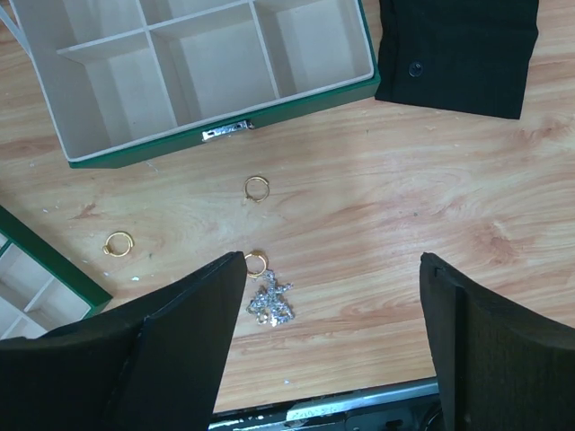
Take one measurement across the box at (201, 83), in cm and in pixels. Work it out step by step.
True span ≈ 23.2 cm
Opposite edges: (40, 83), (377, 83)
Span in pixels = 377 - 40 = 337 px
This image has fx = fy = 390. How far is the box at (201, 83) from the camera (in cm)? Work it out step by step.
Depth = focal length · true span / span in pixels = 390 · 23.2 / 337 = 26.8 cm
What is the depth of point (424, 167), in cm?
33.1
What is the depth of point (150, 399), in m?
0.080
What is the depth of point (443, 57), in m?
0.314
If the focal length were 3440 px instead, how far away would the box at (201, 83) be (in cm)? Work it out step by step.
Depth = focal length · true span / span in pixels = 3440 · 23.2 / 337 = 236.8 cm
